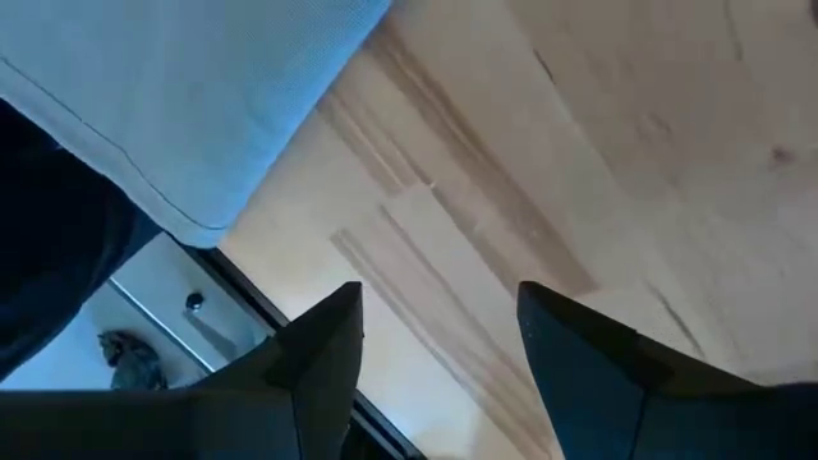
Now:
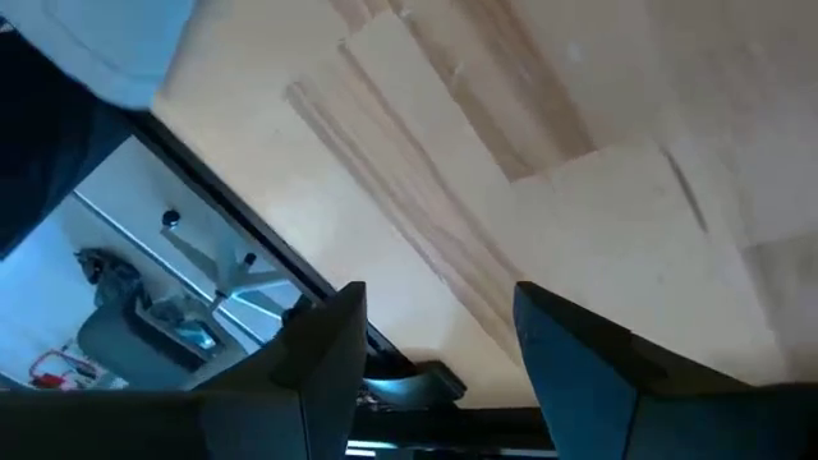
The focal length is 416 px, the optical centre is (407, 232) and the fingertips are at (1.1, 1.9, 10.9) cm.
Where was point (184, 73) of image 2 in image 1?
[248, 220]
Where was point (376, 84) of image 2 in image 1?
[408, 234]
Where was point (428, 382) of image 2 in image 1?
out of view
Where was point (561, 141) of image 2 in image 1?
[568, 283]
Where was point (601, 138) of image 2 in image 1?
[601, 279]
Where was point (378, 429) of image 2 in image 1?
out of view
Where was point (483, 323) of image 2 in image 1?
[505, 431]
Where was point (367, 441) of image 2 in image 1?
out of view
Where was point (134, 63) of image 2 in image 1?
[211, 216]
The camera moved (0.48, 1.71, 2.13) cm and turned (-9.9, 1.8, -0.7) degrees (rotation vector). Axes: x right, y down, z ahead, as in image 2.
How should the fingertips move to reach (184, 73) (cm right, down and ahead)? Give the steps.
In image 1: (248, 220)
Lens distortion: small
With the camera's turn undone = (248, 220) rotated by (9.9, -1.8, 0.7) degrees = (230, 144)
Shift in y = 144 − 73 = 71 px
Pixels from centre = 144 − 232 = -88 px
Depth = (focal length × move down − pixels from centre × move ahead) / shift = (416 × 1.71 − (-88) × 2.13) / 71 = (711.36 − (-187.44)) / 71 = 898.8 / 71 = 12.7 cm
Right of the camera = (x − centre x) × depth / focal length = (184 − 407) × 12.7 / 416 = -6.8 cm
Down from the camera = (y − centre y) × depth / focal length = (73 − 232) × 12.7 / 416 = -4.9 cm
Offset = (right, down, depth) − fingertips = (-6.8, -4.9, 12.7) − (1.1, 1.9, 10.9) = (-7.9, -6.8, 1.8) cm
Between the fingers? no
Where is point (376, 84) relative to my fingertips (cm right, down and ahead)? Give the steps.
In image 1: (408, 234)
Lens distortion: small
With the camera's turn undone = (408, 234) rotated by (9.9, -1.8, 0.7) degrees = (395, 161)
Shift in y = 161 − 84 = 77 px
Pixels from centre = 161 − 232 = -71 px
Depth = (focal length × move down − pixels from centre × move ahead) / shift = (416 × 1.71 − (-71) × 2.13) / 77 = (711.36 − (-151.23)) / 77 = 862.59 / 77 = 11.2 cm
Right of the camera = (x − centre x) × depth / focal length = (376 − 407) × 11.2 / 416 = -0.8 cm
Down from the camera = (y − centre y) × depth / focal length = (84 − 232) × 11.2 / 416 = -4.0 cm
Offset = (right, down, depth) − fingertips = (-0.8, -4.0, 11.2) − (1.1, 1.9, 10.9) = (-1.9, -5.9, 0.3) cm
Between the fingers? no
